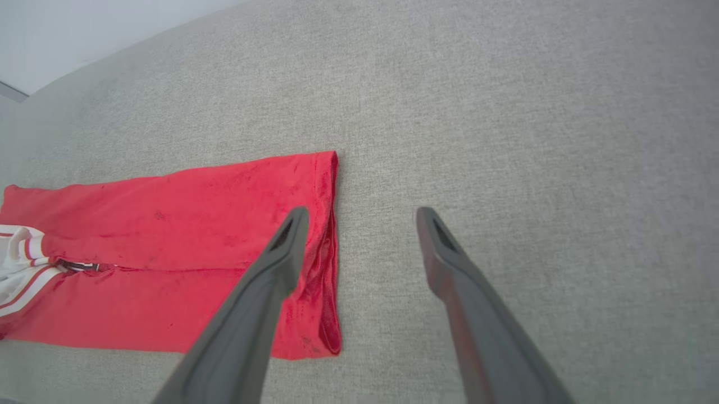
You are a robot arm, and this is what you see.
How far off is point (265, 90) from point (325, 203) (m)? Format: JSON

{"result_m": 0.145}

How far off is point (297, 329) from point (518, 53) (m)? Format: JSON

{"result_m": 0.261}

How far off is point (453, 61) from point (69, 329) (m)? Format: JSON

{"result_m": 0.418}

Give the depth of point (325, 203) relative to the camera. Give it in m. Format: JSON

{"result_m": 0.197}

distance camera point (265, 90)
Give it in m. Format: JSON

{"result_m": 0.266}

